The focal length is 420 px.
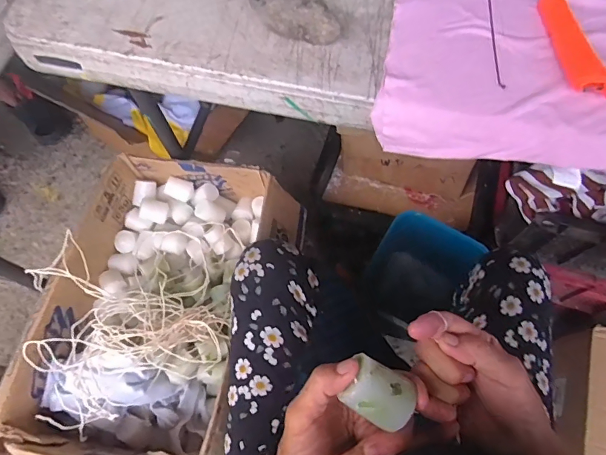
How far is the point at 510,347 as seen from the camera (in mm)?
446

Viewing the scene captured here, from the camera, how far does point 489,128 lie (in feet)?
1.330

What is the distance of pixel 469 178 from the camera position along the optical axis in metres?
0.854

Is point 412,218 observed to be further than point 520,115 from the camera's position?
Yes

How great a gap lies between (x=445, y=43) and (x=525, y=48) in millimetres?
80

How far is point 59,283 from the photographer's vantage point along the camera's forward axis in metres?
0.629

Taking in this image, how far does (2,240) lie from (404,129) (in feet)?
4.015

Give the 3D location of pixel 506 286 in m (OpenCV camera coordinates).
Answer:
(0.239, 0.070, 0.470)

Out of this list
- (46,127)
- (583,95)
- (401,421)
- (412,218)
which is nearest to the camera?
(401,421)

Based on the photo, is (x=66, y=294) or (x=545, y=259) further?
(x=545, y=259)

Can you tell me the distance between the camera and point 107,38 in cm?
46.8

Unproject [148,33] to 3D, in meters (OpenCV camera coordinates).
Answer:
(-0.164, -0.207, 0.468)

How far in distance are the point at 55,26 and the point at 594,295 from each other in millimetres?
999

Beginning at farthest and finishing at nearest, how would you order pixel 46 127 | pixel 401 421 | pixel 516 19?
pixel 46 127, pixel 516 19, pixel 401 421

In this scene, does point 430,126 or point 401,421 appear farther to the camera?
point 430,126

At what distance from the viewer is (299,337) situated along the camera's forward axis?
1.524 feet

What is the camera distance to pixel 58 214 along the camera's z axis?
122.6cm

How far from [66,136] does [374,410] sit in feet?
4.518

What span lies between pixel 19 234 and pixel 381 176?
3.318 feet

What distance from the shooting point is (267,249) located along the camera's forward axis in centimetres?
50.0

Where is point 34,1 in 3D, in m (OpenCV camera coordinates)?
(-0.299, -0.252, 0.501)

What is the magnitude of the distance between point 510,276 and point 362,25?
32.9 cm

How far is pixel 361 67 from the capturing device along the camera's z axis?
0.432m
